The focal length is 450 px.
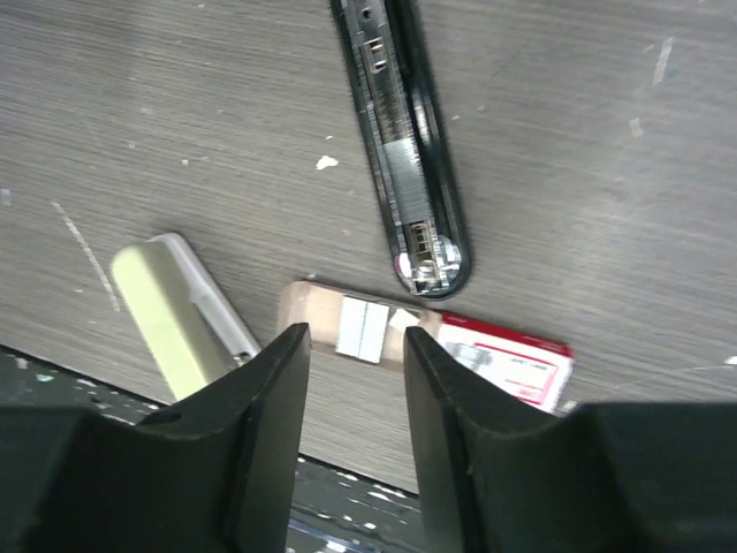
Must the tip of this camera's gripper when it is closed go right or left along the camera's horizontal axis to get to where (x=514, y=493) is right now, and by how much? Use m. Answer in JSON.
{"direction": "right", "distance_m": 0.020}

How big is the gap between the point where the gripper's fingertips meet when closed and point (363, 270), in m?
0.102

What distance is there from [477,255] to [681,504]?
0.675ft

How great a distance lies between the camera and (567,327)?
0.762 feet

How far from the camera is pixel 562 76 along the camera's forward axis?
195 millimetres

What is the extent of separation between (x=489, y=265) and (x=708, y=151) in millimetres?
104

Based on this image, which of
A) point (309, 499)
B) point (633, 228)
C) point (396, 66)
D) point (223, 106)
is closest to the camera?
point (396, 66)

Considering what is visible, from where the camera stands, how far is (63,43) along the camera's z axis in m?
0.246

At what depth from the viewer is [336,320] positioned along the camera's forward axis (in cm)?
26.0

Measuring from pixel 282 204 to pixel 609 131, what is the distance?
16.2 cm

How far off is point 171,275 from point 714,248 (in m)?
0.268

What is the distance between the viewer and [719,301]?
0.211 meters

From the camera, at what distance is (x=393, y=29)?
18.1 cm

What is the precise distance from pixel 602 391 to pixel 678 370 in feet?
0.121

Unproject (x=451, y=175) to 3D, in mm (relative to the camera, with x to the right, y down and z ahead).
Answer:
(42, -50, 213)

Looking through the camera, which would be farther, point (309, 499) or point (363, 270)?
point (309, 499)

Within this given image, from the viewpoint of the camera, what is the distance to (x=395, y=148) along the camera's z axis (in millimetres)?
194

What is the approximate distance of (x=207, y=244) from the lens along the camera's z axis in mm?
267

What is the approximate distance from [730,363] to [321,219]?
0.216 m

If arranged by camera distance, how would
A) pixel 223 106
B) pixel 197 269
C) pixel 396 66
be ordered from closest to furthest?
pixel 396 66, pixel 223 106, pixel 197 269

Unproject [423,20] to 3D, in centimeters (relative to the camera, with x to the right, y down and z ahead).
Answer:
(2.7, -11.7, 20.1)

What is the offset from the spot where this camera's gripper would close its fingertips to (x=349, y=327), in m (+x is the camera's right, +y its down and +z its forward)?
(-0.005, 0.008, 0.109)

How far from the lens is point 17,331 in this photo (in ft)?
1.086

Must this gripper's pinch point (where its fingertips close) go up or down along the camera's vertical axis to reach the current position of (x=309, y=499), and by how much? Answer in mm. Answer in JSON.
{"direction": "down", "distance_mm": 135}

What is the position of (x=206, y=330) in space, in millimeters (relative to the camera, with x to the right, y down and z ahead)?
(-87, 27, 253)

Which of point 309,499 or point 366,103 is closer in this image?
point 366,103
